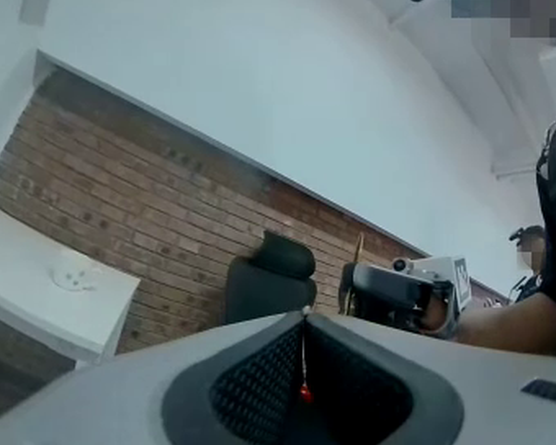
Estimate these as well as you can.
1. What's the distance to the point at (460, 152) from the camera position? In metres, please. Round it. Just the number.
2.0
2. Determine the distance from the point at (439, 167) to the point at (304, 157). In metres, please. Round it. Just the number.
1.3
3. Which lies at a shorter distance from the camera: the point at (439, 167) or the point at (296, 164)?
point at (296, 164)
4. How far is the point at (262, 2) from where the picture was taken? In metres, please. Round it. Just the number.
1.1
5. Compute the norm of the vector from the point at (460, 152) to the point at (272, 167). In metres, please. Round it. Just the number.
2.0
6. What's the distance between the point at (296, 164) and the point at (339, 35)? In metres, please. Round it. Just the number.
1.0
